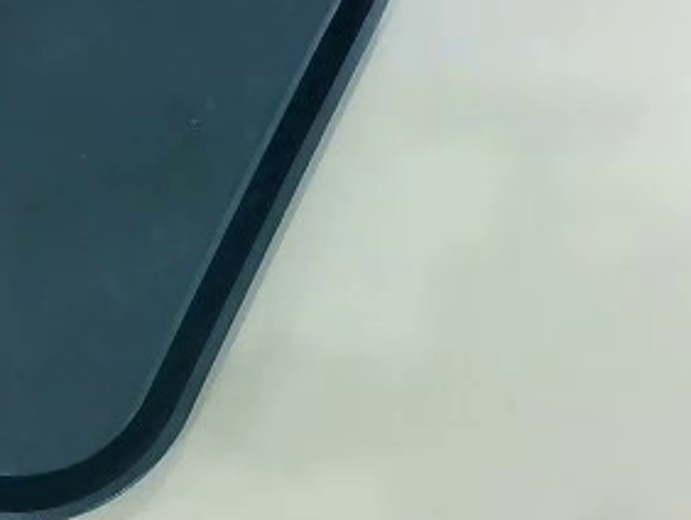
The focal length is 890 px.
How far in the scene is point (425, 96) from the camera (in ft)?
1.028

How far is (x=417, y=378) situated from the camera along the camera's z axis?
0.973 ft

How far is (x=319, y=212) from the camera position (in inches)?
11.72

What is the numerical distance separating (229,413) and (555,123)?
6.34 inches

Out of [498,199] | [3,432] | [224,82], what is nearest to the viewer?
[3,432]

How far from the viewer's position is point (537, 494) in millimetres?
301

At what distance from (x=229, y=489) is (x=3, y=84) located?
15.3 cm

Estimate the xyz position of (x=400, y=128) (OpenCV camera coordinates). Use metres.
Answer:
(0.020, -0.046, 0.309)

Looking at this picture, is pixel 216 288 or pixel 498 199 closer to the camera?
pixel 216 288

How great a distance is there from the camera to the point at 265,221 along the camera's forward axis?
276mm

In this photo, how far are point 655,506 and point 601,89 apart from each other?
162 millimetres

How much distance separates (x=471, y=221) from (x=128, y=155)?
0.397 feet

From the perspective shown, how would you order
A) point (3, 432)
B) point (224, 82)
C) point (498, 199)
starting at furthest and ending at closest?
point (498, 199)
point (224, 82)
point (3, 432)

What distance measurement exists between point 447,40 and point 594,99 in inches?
2.48

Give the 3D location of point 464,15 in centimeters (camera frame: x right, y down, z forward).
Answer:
(4.5, -9.2, 32.3)

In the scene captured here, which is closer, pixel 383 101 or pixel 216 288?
pixel 216 288

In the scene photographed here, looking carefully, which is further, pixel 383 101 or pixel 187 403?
pixel 383 101

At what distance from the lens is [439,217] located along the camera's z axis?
308 mm

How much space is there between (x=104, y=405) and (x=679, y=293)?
21.8 centimetres

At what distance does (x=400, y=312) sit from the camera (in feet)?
0.980

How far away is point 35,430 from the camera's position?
10.24 inches

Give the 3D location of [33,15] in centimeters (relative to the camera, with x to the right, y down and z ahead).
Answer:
(-10.5, -8.3, 27.8)

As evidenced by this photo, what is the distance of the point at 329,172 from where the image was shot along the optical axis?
301 mm
